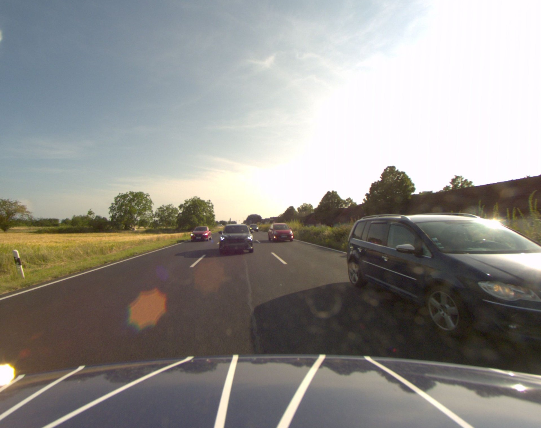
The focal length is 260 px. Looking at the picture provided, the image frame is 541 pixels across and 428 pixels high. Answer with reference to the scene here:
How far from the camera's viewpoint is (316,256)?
1291 centimetres

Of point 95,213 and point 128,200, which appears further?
point 95,213

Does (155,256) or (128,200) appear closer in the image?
(155,256)

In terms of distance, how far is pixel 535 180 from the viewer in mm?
28530

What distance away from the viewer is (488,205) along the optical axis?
102 ft

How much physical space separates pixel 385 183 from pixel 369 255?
4400cm

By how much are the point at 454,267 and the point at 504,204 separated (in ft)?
103

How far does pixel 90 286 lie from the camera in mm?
6683

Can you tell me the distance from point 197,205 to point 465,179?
52263 mm

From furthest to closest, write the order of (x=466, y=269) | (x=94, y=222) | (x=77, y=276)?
1. (x=94, y=222)
2. (x=77, y=276)
3. (x=466, y=269)

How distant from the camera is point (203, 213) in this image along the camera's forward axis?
61.3 metres

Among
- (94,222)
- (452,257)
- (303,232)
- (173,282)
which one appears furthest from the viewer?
(94,222)

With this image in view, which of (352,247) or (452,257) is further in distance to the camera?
(352,247)

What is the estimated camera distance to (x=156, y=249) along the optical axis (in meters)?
17.1

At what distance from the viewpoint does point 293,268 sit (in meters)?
9.60

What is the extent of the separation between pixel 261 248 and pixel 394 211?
4089 cm

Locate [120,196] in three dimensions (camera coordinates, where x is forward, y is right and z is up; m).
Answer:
(58.98, -37.32, 4.21)

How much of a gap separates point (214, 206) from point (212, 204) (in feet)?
2.08

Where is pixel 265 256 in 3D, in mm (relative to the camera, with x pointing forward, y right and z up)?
(13087, -323, -2181)

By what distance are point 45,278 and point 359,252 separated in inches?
372

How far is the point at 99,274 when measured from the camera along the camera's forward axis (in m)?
8.42

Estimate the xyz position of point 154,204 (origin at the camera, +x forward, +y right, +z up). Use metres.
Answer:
(62.97, -30.21, 2.38)

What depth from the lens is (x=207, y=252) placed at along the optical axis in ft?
50.4
